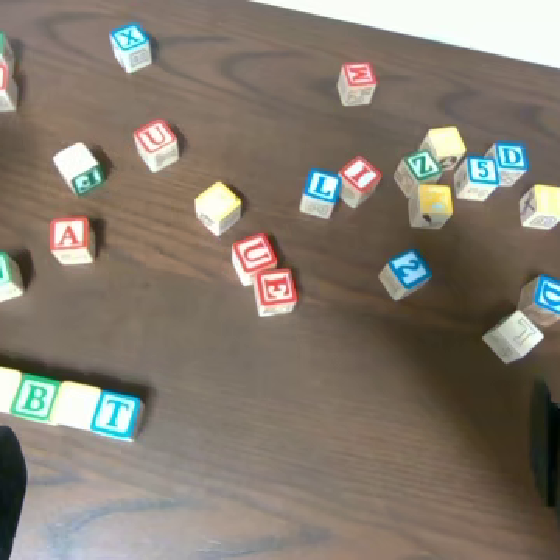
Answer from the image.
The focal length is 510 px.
How far off is the plain yellow-faced wooden cube seen at (78,397) from the hand's fingertips?
[1] 0.060 m
[2] 0.105 m
[3] 0.182 m
[4] 0.316 m
=> 4
